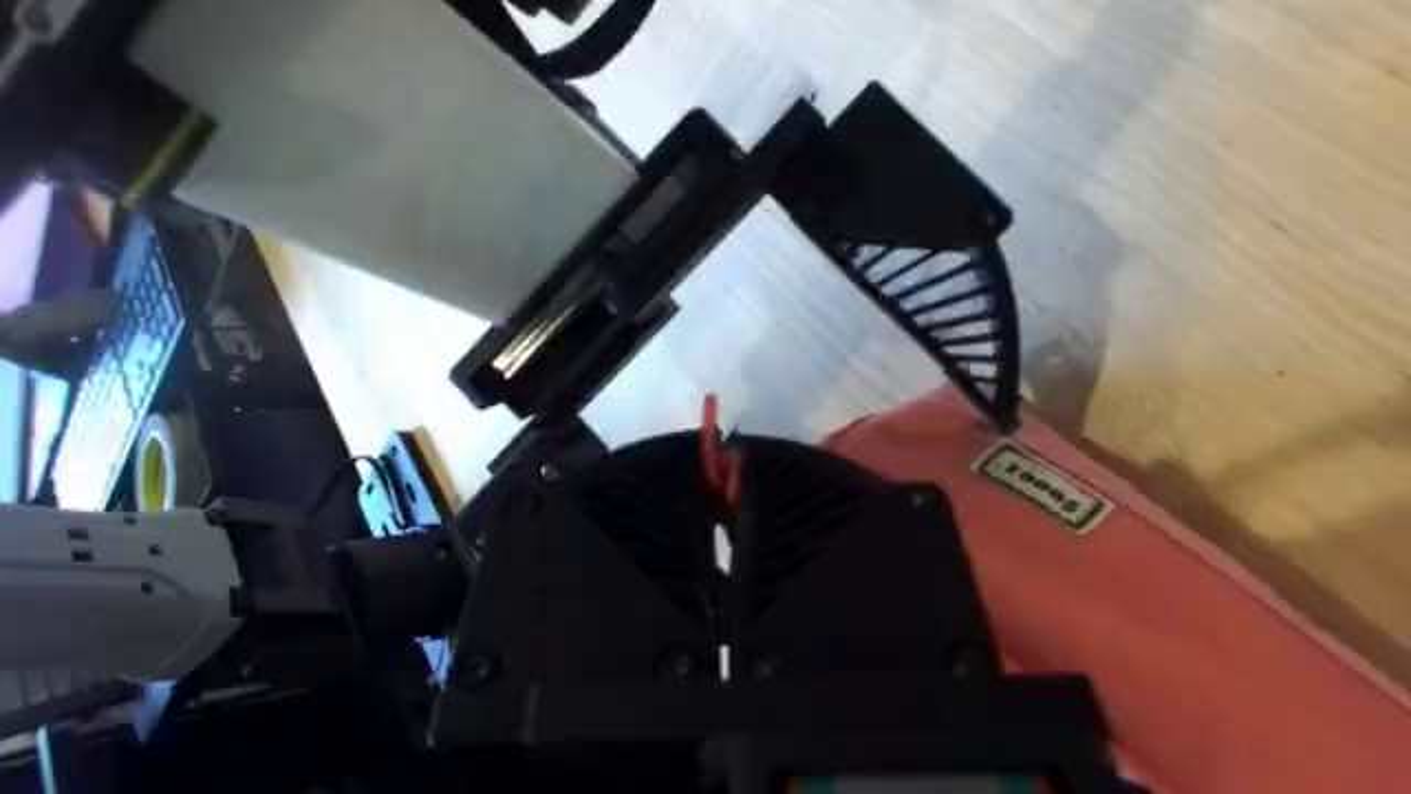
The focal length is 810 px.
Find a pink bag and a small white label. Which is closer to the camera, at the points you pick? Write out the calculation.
Pink bag: at (1246, 704), depth: about 19.0 cm
Small white label: at (1030, 477), depth: about 23.8 cm
Depths: 19.0 < 23.8
Closer to the camera: pink bag
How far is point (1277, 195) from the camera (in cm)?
24.3
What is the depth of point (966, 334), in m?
0.236
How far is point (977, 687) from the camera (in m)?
0.101
